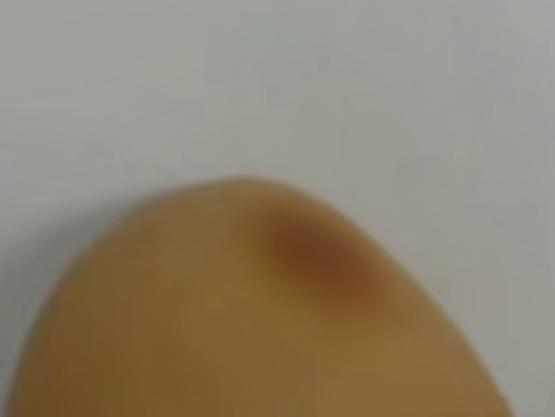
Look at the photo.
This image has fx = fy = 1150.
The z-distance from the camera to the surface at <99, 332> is 13 cm.
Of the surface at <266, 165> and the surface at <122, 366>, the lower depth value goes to the surface at <122, 366>.
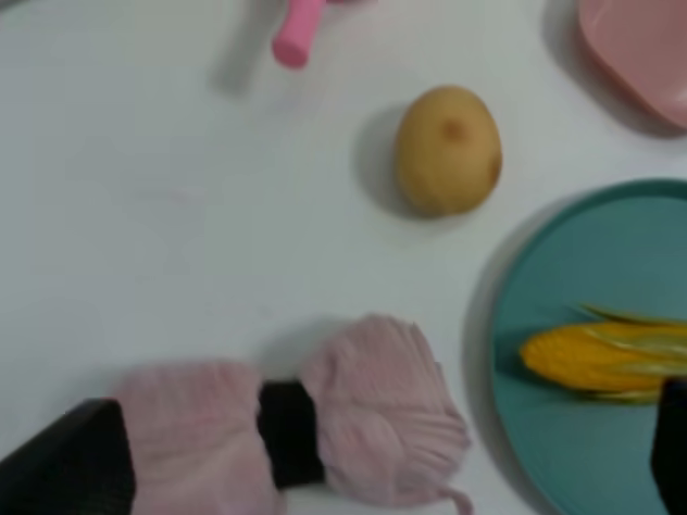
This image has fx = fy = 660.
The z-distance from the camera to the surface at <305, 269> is 42 cm.
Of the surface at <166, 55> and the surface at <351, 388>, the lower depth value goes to the surface at <351, 388>.
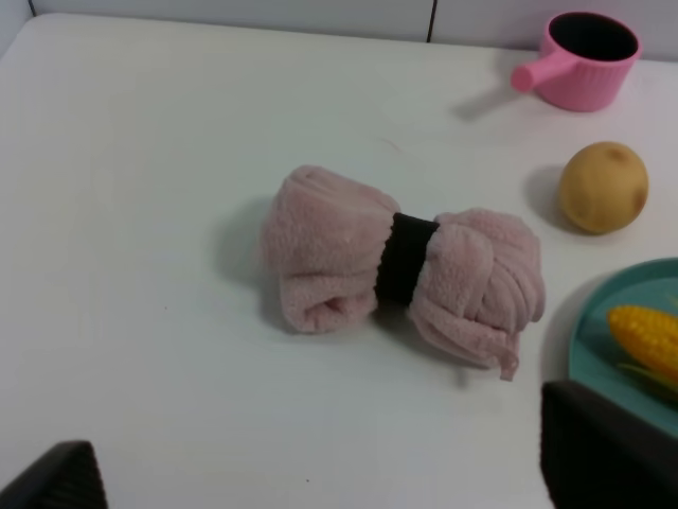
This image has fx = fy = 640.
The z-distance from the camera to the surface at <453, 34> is 69 cm.
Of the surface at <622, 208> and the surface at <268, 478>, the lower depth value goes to the surface at <268, 478>.
